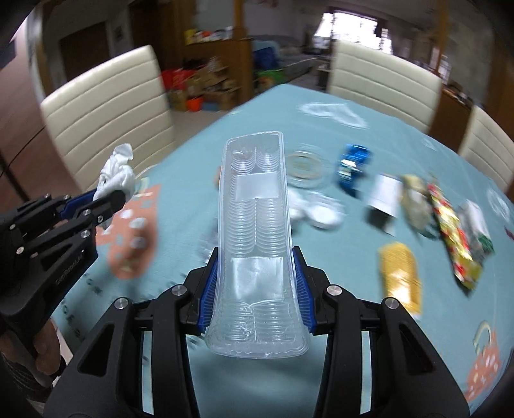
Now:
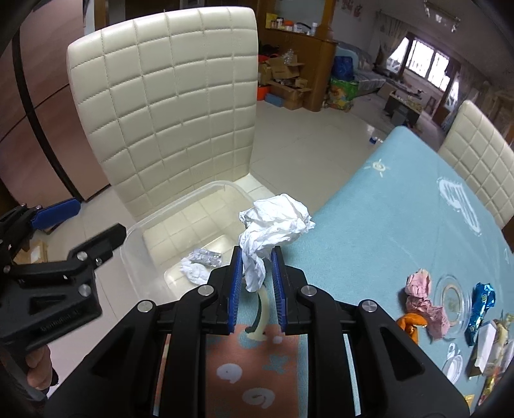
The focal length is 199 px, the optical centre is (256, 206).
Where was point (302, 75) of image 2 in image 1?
[230, 76]
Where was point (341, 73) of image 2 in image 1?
[266, 64]
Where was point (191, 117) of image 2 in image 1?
[125, 131]
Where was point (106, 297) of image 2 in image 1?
hidden
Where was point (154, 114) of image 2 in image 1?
[101, 135]
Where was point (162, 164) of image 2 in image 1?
hidden
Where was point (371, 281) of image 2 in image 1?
[204, 160]
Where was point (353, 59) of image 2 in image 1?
[274, 47]
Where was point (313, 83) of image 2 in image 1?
[241, 81]
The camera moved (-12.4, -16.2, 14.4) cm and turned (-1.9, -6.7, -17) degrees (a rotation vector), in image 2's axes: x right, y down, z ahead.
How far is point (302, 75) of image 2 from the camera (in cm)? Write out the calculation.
Match in image 1: (230, 76)
Lens distortion: too large to triangulate
Depth by eye ≈ 175.6 cm
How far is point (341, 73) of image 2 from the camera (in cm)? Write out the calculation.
Match in image 1: (266, 64)
Lens distortion: too large to triangulate
Depth by eye ≈ 187.0 cm
